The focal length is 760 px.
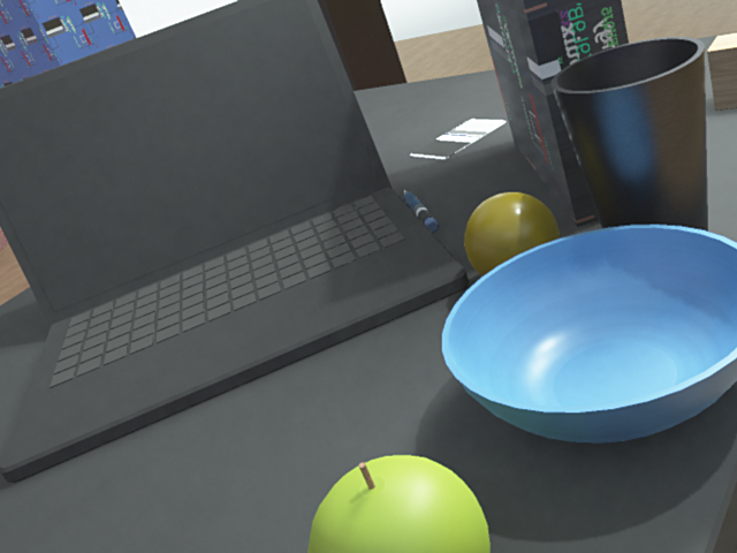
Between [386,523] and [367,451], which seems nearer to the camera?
[386,523]

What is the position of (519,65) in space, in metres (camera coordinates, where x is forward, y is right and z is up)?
(0.513, 0.104, 0.145)

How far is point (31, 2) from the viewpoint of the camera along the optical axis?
1892mm

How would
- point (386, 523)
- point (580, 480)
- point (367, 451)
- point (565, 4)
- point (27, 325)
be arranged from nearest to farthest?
point (386, 523) → point (580, 480) → point (367, 451) → point (565, 4) → point (27, 325)

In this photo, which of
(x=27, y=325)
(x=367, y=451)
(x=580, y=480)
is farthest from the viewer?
(x=27, y=325)

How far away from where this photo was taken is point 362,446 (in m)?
0.376

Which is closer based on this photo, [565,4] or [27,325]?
[565,4]

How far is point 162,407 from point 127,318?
149 millimetres

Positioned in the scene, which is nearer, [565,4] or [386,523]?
[386,523]

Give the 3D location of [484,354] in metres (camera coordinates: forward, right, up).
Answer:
(0.366, 0.056, -0.038)

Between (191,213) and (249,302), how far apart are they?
5.31 inches

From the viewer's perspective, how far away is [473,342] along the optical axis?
14.42 inches

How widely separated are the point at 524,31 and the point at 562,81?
59mm

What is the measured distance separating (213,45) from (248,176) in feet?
0.355

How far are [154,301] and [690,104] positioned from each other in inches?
16.28

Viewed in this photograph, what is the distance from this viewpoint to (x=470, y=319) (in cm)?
37.2

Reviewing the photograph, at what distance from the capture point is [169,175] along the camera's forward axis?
630mm

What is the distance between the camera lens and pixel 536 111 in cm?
50.9

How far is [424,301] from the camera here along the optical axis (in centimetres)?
47.1

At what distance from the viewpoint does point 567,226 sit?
50.3 centimetres

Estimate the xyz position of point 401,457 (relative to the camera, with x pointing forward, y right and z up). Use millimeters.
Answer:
(273, 12, -65)

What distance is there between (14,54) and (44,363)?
1753mm

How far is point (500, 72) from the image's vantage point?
61.5cm
